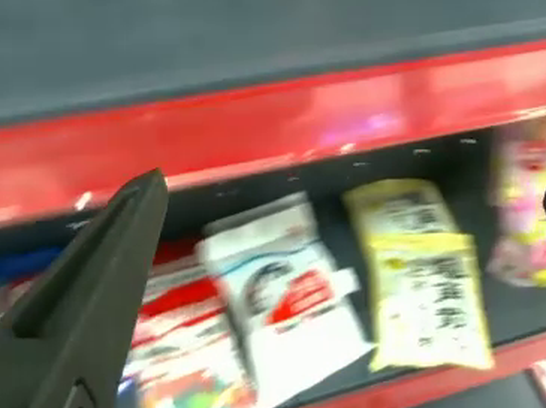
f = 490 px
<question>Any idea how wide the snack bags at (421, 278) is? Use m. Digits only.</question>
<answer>0.131</answer>
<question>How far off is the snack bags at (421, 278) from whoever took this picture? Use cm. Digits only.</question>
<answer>61.3</answer>
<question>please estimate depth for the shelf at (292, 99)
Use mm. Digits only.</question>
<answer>227</answer>
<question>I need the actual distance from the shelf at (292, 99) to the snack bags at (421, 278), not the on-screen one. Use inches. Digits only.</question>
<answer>16.9</answer>
